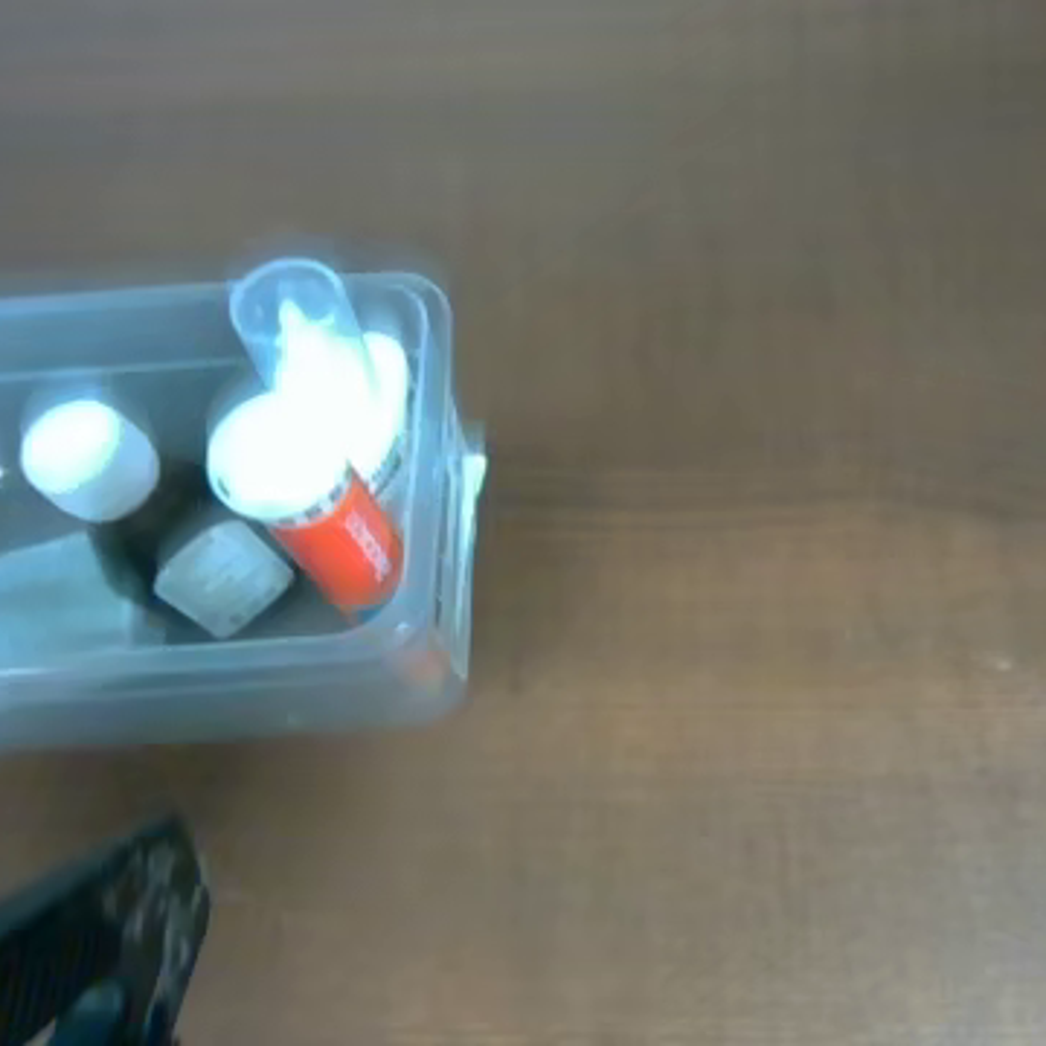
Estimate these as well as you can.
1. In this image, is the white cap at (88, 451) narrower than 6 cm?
Yes
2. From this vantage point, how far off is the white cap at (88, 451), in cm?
About 26.2 cm
